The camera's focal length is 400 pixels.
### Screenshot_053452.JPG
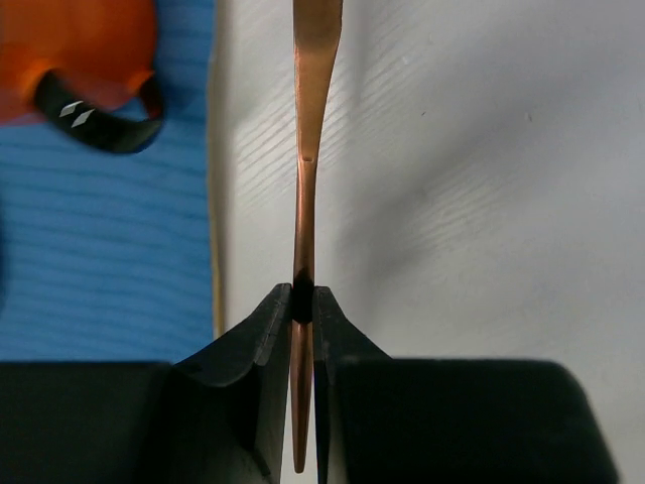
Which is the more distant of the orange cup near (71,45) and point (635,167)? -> Point (635,167).
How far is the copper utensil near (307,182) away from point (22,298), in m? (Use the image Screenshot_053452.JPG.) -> 0.220 metres.
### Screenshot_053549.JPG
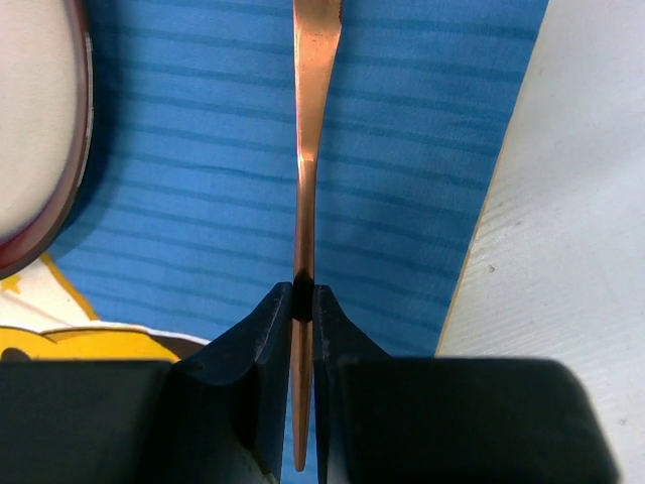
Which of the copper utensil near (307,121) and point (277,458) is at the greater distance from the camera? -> The copper utensil near (307,121).
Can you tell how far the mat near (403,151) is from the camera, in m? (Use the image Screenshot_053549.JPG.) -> 0.139 metres.
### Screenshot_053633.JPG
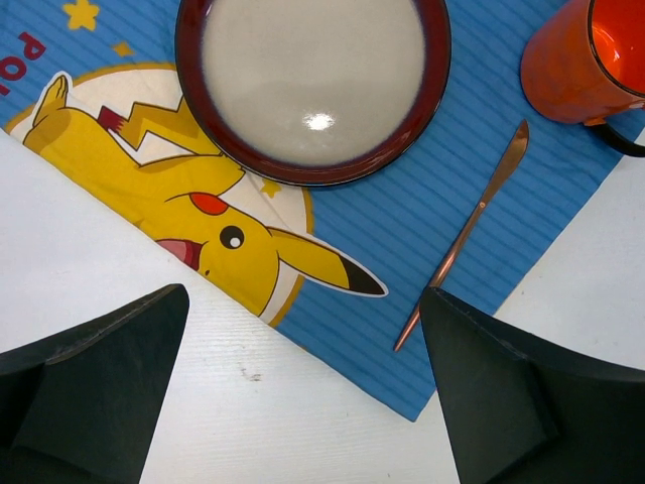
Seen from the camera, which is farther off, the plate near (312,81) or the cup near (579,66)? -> The plate.
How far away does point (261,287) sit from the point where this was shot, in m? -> 0.319 metres.
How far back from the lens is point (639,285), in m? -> 0.326 metres.
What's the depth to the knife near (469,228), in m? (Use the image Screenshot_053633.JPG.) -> 0.316 metres.
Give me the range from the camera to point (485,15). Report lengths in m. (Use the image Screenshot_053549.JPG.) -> 0.119 metres.
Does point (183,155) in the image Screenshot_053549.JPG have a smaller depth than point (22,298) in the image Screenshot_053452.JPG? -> Yes.
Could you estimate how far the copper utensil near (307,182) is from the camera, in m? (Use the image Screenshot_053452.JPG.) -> 0.132 metres.
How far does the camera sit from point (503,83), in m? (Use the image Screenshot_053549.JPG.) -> 0.124 metres.
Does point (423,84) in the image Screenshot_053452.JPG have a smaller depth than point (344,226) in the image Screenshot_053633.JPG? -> Yes.
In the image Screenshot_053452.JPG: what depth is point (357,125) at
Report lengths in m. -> 0.175 metres.
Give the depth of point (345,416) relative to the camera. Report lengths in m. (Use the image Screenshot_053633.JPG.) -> 0.331 metres.
